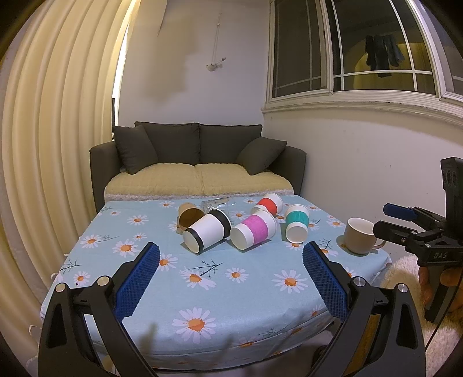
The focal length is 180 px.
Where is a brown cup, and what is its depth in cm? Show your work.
Position in the image: (190, 214)
Opposite edges: (177, 221), (197, 207)
Apparent size = sqrt((197 - 177)**2 + (221 - 207)**2) = 24 px
Physical size ~ 6.0 cm
Distance = focal length * physical size / apparent size = 180 * 6.0 / 24 = 45.0 cm
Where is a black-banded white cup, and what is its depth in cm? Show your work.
Position in the image: (213, 227)
Opposite edges: (188, 247), (227, 216)
Apparent size = sqrt((227 - 188)**2 + (247 - 216)**2) = 50 px
Physical size ~ 10.8 cm
Distance = focal length * physical size / apparent size = 180 * 10.8 / 50 = 38.9 cm
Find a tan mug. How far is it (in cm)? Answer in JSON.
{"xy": [360, 240], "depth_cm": 33.5}
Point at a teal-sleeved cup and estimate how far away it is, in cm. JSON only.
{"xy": [296, 216], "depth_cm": 42.3}
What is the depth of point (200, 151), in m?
1.41
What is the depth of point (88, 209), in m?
0.95
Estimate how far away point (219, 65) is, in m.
1.33
